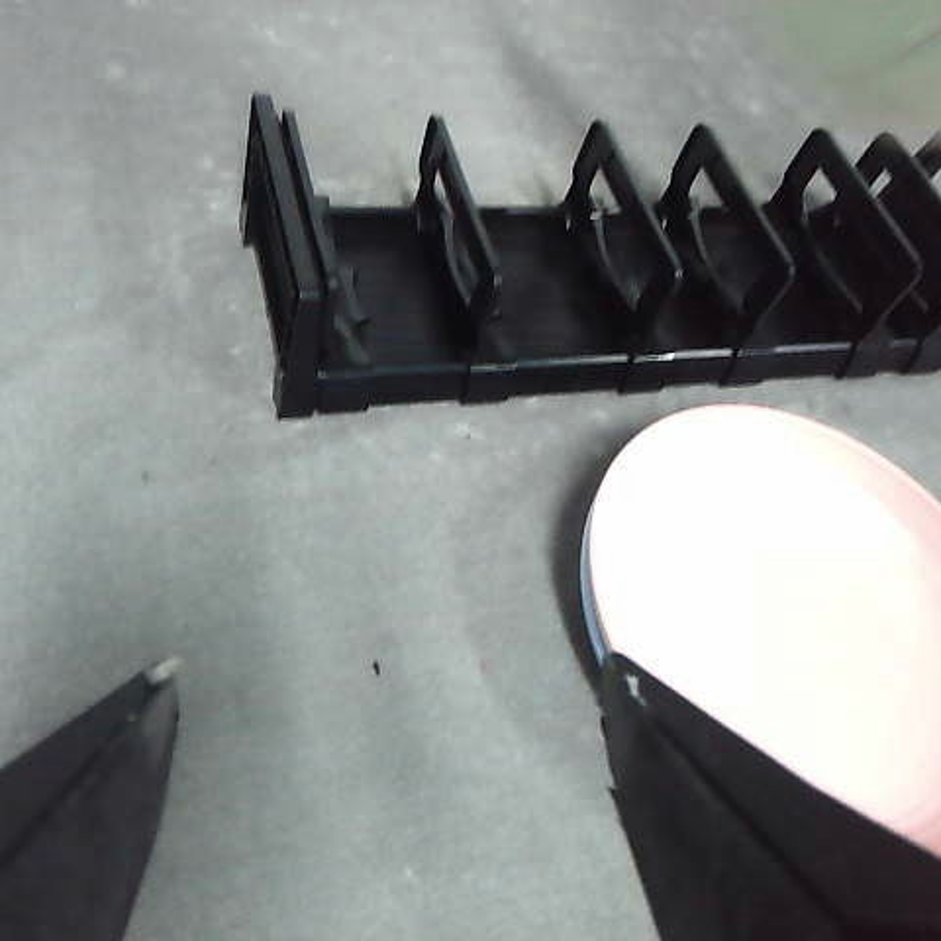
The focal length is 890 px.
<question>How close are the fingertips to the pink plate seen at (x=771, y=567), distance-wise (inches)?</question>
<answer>About 12.9 inches</answer>
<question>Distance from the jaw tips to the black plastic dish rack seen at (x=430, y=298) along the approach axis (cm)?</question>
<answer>About 34.0 centimeters</answer>
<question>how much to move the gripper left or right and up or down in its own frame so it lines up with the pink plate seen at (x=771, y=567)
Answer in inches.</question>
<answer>Right by 6.7 inches, then down by 4.4 inches</answer>
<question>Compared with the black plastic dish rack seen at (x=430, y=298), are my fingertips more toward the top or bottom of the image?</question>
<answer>Bottom</answer>
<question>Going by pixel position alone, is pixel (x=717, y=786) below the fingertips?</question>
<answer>Yes</answer>
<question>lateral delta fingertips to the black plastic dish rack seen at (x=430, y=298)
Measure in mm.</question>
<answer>Right by 18 millimeters</answer>
